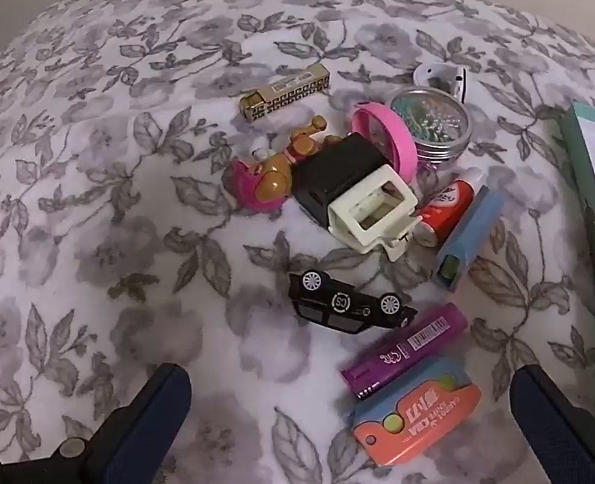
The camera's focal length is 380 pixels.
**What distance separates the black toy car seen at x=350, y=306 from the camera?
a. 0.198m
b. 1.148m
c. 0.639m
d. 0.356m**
a.

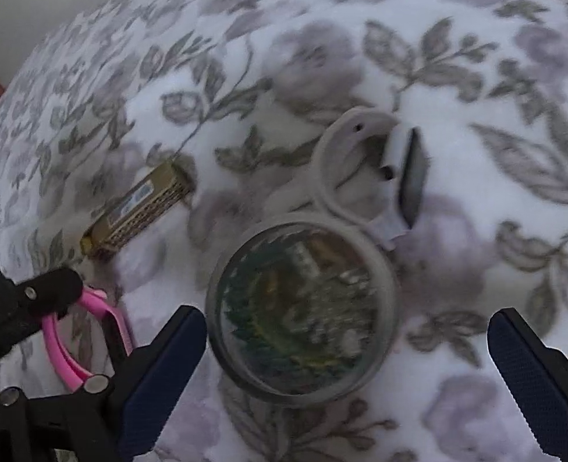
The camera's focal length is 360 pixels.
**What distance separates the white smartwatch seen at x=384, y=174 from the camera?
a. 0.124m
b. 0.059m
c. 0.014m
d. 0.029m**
a.

